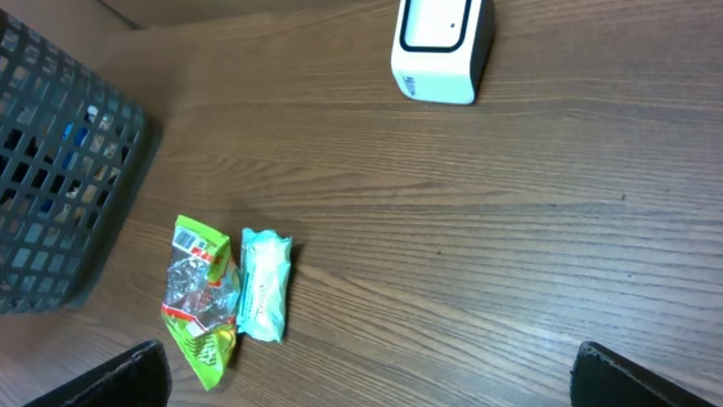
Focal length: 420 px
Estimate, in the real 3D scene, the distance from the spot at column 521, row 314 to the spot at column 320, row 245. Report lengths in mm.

231 millimetres

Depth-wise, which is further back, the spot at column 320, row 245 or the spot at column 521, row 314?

The spot at column 320, row 245

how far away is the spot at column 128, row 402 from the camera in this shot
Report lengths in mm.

80 millimetres

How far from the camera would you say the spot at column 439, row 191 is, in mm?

440 millimetres

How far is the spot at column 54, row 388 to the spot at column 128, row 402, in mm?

742 millimetres

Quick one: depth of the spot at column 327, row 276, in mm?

471 millimetres

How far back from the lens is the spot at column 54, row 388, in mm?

637 millimetres

